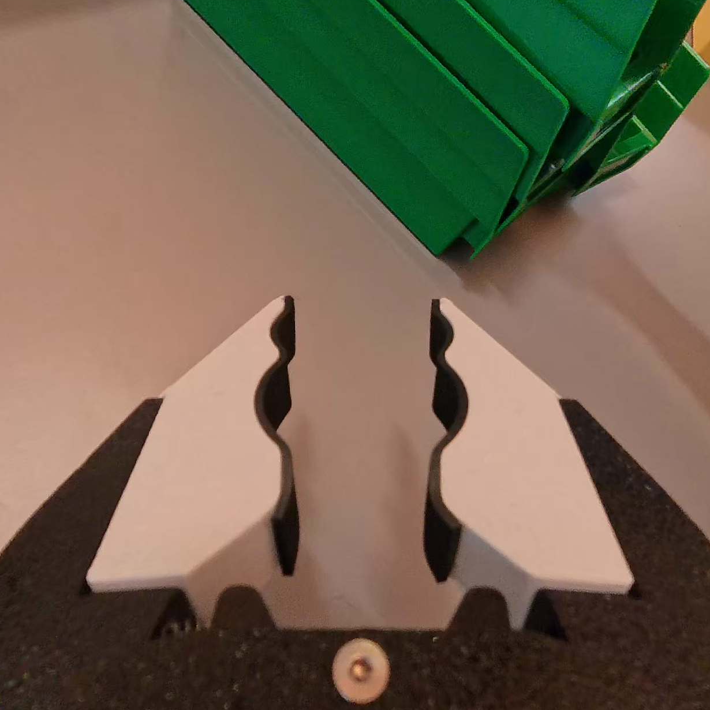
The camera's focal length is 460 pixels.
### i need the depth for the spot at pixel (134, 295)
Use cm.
23.5

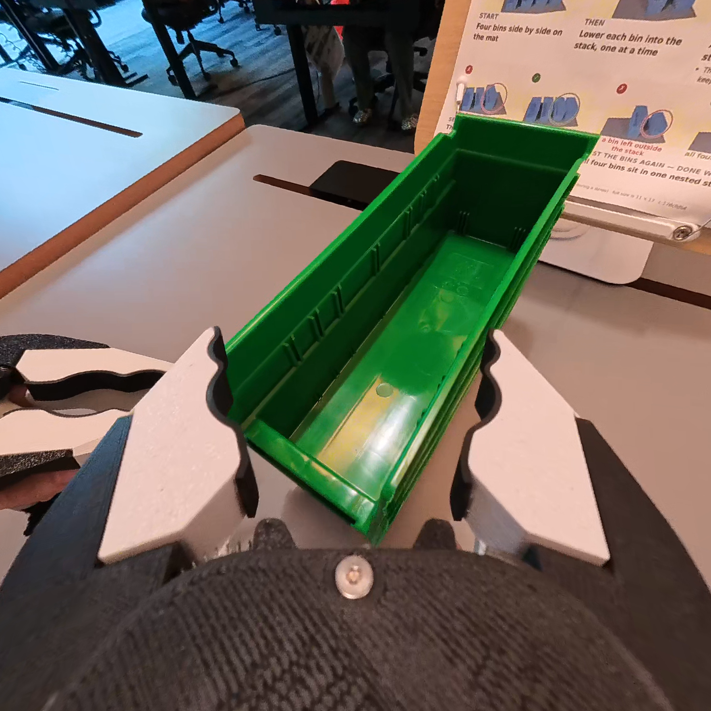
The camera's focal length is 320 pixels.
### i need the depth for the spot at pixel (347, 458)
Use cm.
22.7

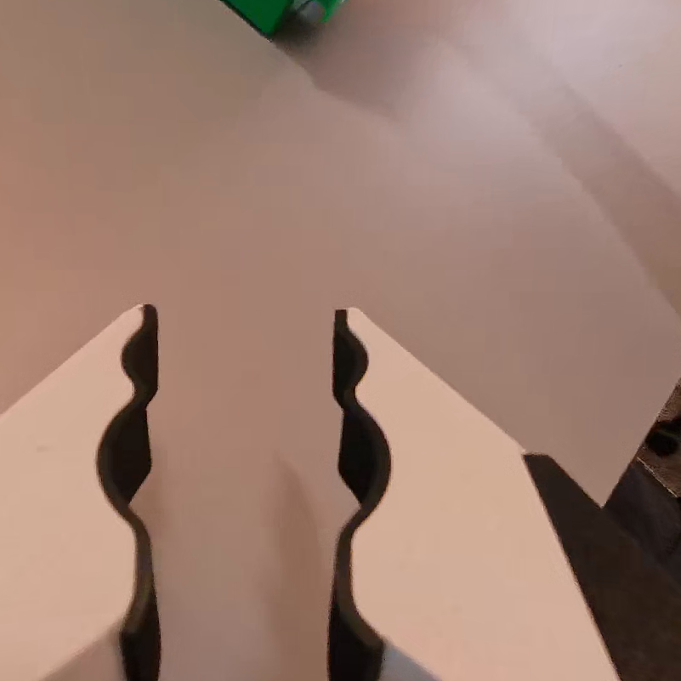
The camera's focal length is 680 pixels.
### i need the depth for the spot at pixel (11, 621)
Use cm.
6.5

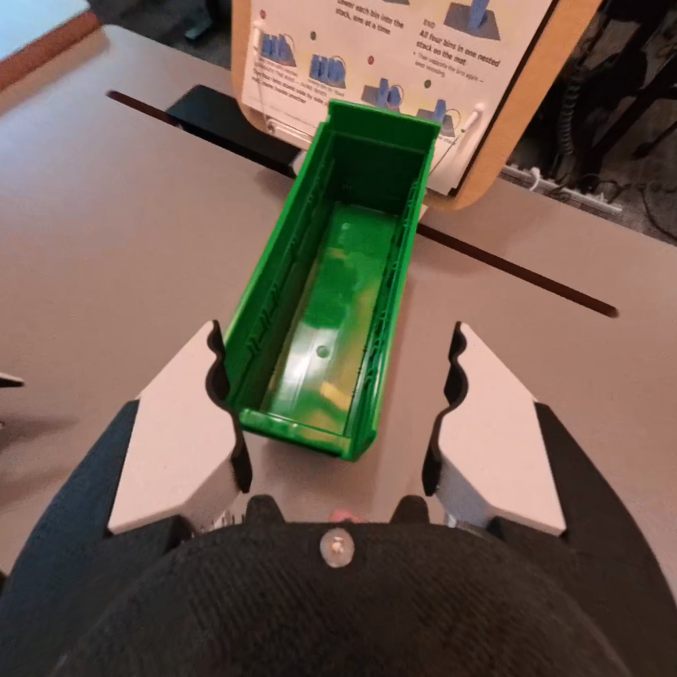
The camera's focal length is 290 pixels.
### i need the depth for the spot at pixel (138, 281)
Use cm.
39.8

